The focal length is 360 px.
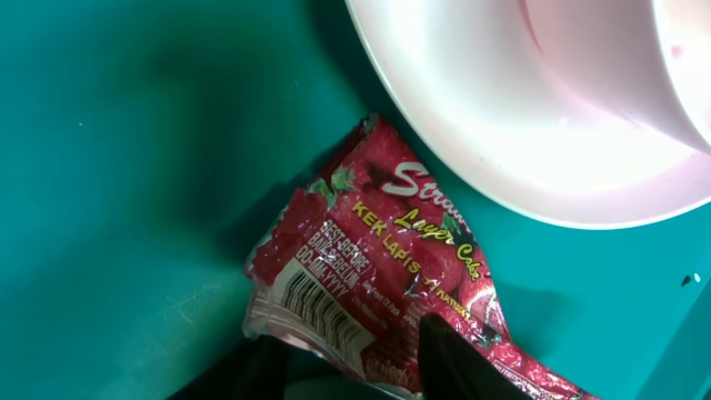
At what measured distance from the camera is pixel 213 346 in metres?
0.117

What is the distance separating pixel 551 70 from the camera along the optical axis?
10.6 centimetres

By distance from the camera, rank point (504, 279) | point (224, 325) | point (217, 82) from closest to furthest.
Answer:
point (217, 82)
point (224, 325)
point (504, 279)

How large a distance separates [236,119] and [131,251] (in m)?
0.048

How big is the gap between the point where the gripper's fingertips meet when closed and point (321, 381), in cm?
4.2

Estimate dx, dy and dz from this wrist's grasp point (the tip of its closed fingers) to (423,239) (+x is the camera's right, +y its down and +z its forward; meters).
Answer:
(0.019, -0.024, 0.001)

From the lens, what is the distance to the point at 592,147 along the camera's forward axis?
11.5 cm

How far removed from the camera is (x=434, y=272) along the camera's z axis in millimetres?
96

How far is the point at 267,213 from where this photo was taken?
10.8cm

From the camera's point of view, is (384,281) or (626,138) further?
(626,138)

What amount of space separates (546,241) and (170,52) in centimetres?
13.8

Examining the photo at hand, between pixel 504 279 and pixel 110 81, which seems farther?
pixel 504 279

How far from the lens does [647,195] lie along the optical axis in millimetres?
116

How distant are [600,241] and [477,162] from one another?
0.258ft

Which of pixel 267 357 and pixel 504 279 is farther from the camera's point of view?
pixel 504 279

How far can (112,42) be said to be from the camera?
0.087 m

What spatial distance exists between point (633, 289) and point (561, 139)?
91 millimetres

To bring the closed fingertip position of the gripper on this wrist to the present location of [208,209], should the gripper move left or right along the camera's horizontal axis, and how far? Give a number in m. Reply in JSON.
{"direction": "left", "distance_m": 0.042}

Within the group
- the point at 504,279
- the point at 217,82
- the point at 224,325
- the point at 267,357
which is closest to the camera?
the point at 267,357

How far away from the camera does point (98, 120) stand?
0.091 meters

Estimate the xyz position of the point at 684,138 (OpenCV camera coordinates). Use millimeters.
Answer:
(72, -14, 78)

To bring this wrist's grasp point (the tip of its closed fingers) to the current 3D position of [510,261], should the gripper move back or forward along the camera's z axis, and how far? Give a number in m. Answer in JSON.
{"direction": "forward", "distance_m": 0.040}

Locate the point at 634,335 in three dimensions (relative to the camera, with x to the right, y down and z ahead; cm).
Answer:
(12.8, 6.2, 16.4)

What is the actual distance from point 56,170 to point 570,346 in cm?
19.6

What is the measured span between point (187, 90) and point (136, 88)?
0.040 feet

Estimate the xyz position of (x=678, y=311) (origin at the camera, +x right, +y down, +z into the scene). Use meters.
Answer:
(0.150, 0.051, 0.166)

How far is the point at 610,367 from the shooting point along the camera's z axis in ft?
0.548
